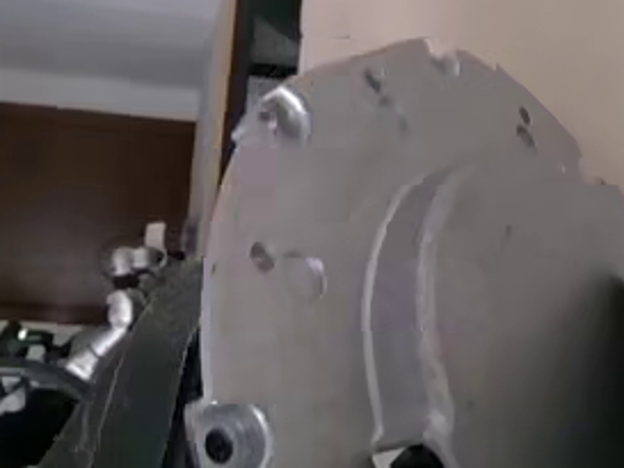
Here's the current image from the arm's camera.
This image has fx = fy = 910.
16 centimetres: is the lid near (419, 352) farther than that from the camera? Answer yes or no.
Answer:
No
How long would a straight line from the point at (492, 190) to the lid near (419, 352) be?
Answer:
About 2.2 centimetres
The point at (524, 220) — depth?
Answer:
About 9.3 centimetres
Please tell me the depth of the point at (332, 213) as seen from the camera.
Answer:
About 8.1 centimetres
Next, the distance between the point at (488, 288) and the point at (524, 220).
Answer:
About 1.1 centimetres
